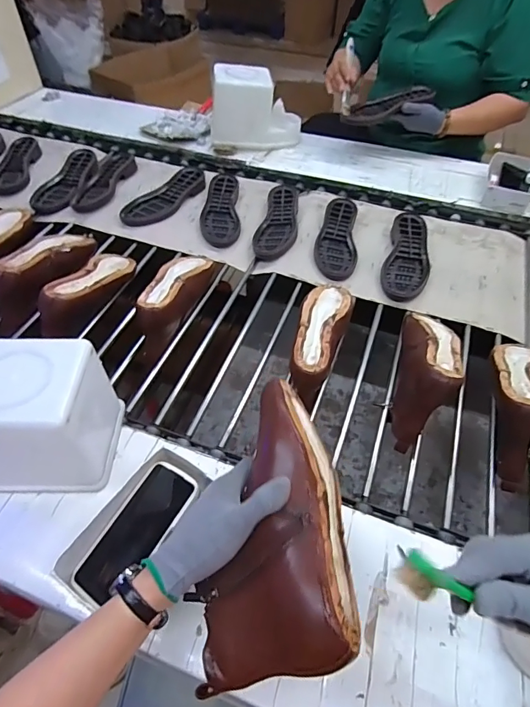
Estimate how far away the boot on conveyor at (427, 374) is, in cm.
69.0
